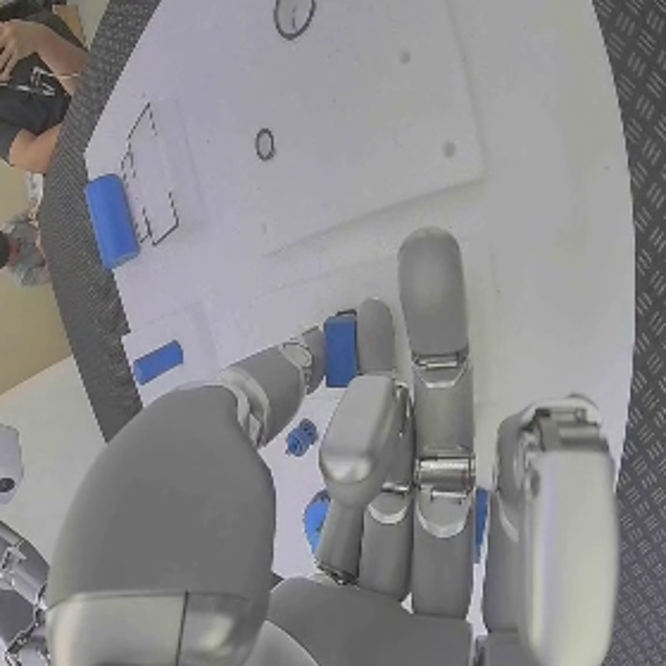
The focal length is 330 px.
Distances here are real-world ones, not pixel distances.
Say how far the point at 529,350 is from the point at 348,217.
Around 8.3cm.
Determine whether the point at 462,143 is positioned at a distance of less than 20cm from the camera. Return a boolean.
True
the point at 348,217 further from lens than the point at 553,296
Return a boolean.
True
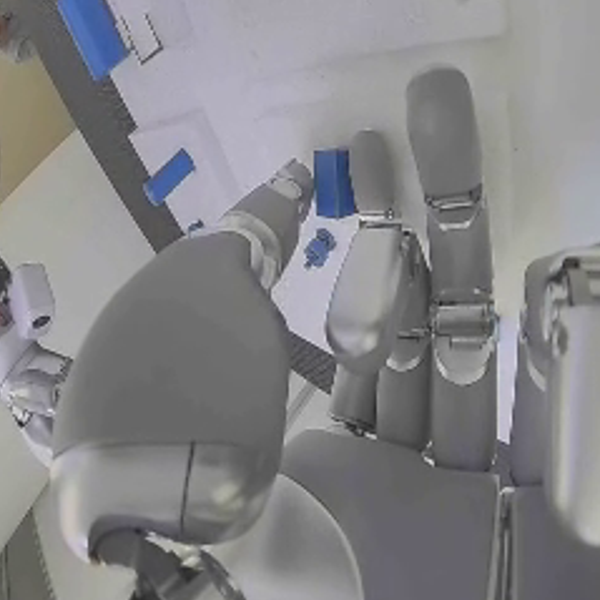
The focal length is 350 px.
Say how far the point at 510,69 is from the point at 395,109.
Around 4.4cm.
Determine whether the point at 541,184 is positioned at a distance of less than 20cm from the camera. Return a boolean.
True
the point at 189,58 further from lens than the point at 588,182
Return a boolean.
True
